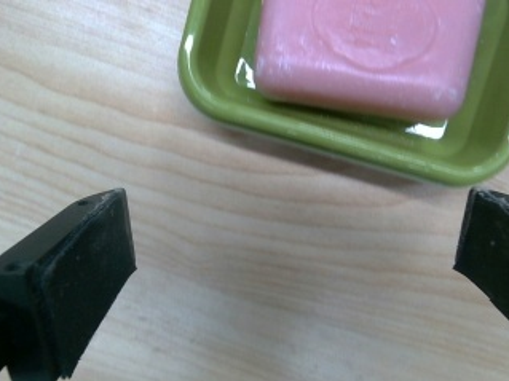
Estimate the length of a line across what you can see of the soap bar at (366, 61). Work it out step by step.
Actual size ≈ 7.3 cm
Opposite edges: (256, 61), (471, 61)
Apparent size = 471 - 256 = 215 px
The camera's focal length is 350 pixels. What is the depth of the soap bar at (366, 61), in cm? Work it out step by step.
Distance from the camera = focal length · actual size / apparent size = 350 · 7.3 / 215 = 11.9 cm
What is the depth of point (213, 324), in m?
0.164
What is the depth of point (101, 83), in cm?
15.6
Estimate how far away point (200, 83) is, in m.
0.121
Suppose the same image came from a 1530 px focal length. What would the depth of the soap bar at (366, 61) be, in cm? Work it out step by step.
Distance from the camera = focal length · actual size / apparent size = 1530 · 7.3 / 215 = 51.9 cm
